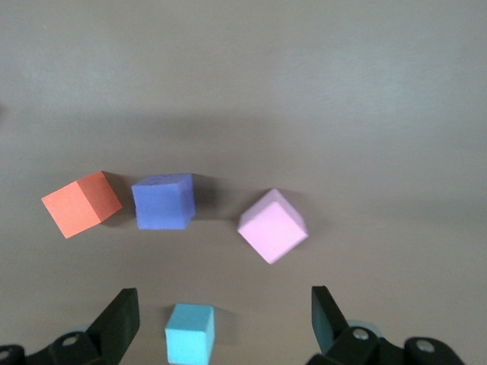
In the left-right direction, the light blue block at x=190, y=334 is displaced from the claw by 6.4cm to the left.
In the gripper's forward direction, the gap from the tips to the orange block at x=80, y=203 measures 21.6cm.
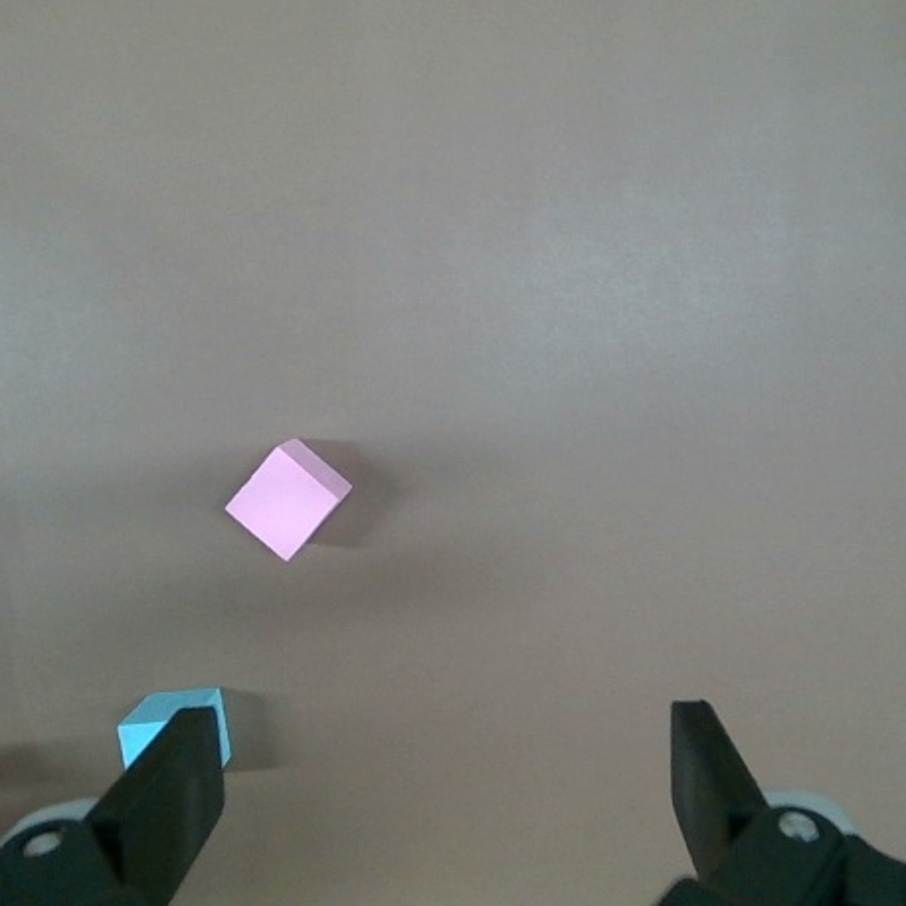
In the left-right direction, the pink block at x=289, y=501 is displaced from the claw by 13.6cm to the left.
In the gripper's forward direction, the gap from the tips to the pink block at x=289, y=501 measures 38.5cm.
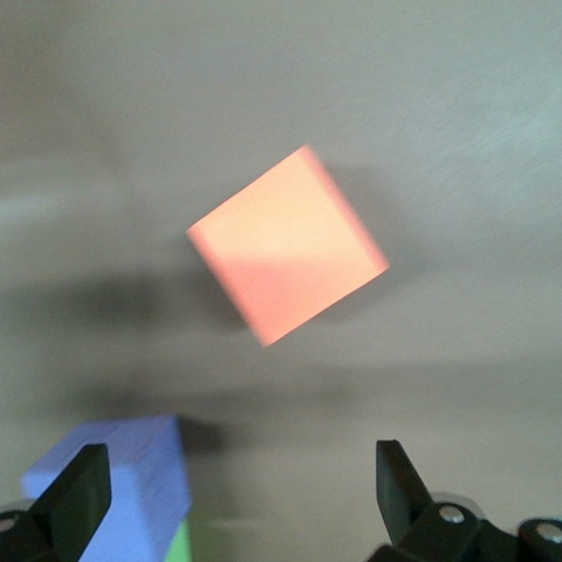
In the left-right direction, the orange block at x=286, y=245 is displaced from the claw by 1.6cm to the right.
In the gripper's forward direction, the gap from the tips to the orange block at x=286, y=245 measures 3.5cm.
